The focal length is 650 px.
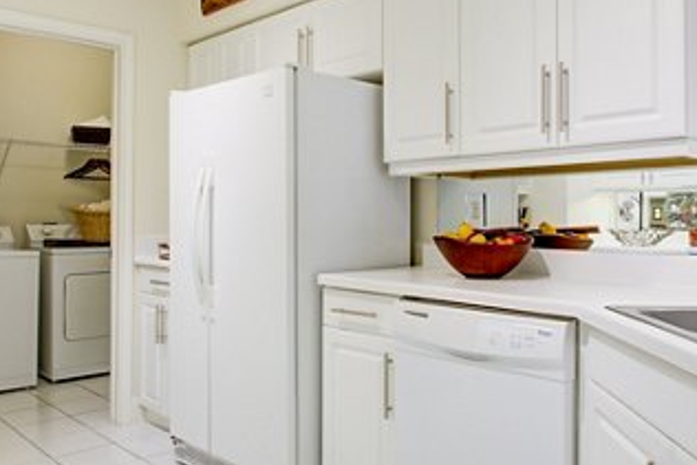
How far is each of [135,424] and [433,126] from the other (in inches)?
93.5

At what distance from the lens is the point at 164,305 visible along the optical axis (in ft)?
11.1

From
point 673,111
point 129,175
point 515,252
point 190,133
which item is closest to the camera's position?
point 673,111

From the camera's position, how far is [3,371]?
13.5 feet

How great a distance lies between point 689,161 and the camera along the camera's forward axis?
2181mm

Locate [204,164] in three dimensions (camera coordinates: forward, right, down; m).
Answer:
(2.75, -0.62, -0.29)

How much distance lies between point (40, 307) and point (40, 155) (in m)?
1.19

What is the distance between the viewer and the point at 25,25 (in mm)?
3283

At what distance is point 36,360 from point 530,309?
3663mm

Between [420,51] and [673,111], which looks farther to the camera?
[420,51]

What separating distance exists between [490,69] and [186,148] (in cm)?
135

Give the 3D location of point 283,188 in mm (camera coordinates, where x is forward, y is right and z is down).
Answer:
(2417, -245, -167)

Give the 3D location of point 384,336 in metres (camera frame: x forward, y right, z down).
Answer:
(2.27, 0.12, 0.36)

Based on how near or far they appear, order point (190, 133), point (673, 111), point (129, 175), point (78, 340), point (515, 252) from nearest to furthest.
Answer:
point (673, 111), point (515, 252), point (190, 133), point (129, 175), point (78, 340)

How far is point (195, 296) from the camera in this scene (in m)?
2.81

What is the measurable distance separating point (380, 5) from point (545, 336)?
5.55 feet

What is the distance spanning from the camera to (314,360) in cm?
252

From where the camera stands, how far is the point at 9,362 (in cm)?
415

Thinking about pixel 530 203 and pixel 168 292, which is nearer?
pixel 530 203

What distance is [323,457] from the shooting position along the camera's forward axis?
8.19 ft

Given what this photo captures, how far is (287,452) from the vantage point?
2432 millimetres

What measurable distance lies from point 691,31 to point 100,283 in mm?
3924

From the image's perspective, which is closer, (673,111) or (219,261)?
(673,111)
